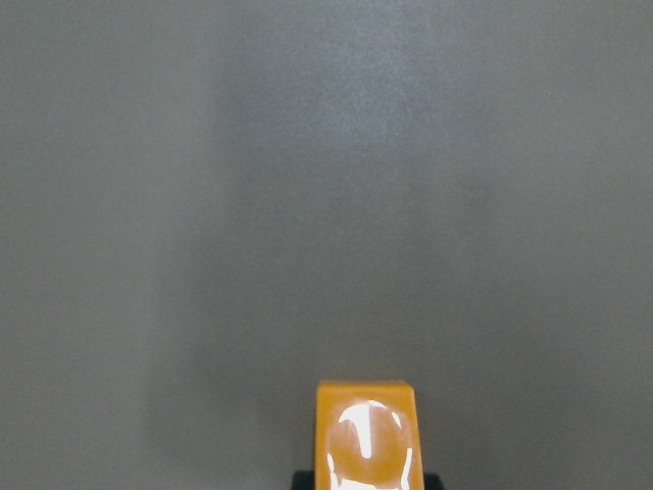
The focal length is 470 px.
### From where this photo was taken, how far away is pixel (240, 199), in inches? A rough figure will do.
~7 in.

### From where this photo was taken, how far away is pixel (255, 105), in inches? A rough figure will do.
~7 in.

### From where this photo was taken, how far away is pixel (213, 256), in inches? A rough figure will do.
~7 in.

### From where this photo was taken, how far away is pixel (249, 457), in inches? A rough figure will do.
~6 in.

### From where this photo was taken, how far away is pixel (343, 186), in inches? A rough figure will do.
~7 in.

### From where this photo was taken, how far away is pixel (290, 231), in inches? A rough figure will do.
~7 in.

